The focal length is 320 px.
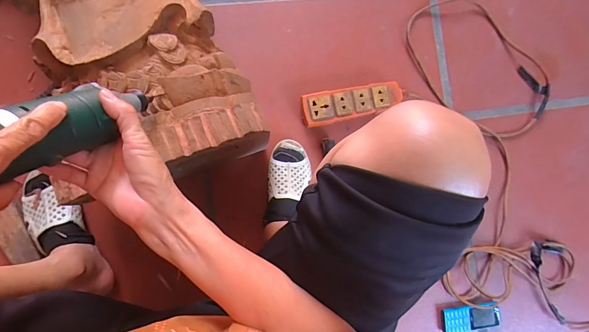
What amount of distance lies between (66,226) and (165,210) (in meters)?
0.33

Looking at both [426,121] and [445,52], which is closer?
[426,121]

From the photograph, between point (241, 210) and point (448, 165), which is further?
point (241, 210)

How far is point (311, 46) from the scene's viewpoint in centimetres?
65.1

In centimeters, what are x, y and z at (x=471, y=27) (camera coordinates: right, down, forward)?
(39.1, -30.6, 71.5)

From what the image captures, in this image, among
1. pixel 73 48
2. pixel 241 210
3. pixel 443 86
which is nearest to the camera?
pixel 73 48

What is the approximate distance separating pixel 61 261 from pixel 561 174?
98.4 centimetres

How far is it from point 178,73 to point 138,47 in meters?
0.06

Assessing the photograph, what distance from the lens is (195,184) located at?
614 millimetres

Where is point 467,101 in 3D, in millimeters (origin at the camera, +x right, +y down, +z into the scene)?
(382, -142, 714)

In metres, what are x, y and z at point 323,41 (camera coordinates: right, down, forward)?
(0.059, -0.250, 0.649)

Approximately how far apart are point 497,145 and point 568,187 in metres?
0.19

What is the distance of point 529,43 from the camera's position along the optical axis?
74.7 cm

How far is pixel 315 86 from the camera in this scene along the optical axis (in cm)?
65.7

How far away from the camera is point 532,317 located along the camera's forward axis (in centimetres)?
70.4

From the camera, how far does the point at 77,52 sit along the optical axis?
402 mm

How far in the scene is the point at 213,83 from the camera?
435 mm

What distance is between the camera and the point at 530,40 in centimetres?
74.7

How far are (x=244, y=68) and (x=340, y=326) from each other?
1.685 ft

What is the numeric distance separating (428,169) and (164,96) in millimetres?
330

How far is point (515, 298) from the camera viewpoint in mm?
689

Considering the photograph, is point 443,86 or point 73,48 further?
point 443,86

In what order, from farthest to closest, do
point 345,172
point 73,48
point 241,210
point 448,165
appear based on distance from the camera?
point 241,210 > point 73,48 > point 345,172 > point 448,165
